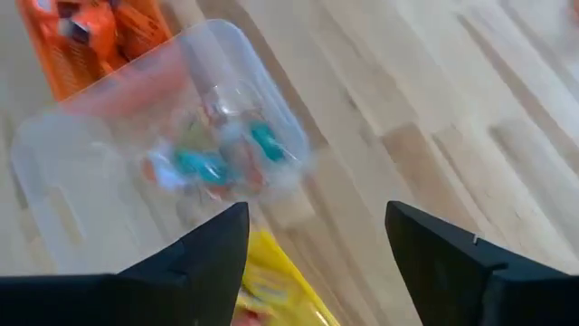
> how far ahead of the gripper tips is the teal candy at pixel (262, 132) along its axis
Roughly 18.5 centimetres.
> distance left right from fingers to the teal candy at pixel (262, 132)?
4.3 centimetres left.
